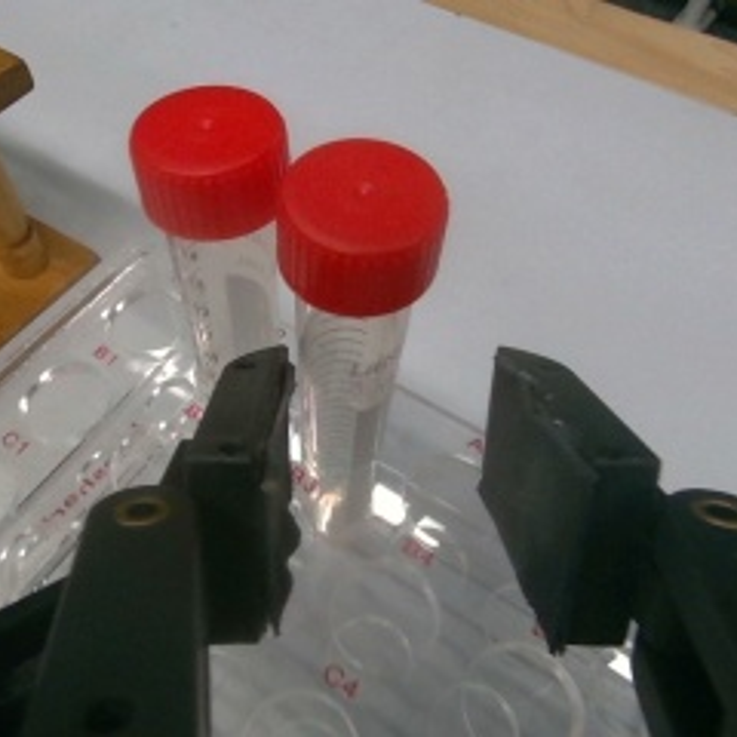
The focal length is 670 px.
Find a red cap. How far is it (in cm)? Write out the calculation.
Pixel: (363, 194)
Endpoints: (342, 314), (377, 143)
Apparent size = √((377 − 342)² + (314 − 143)²) = 175 px
Actual size ≈ 2.2 cm
Distance from the camera = focal length × actual size ÷ apparent size = 670 × 2.2 ÷ 175 = 8.4 cm
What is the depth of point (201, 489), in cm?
7.3
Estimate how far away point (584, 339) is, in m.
0.23
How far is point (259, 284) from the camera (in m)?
0.10
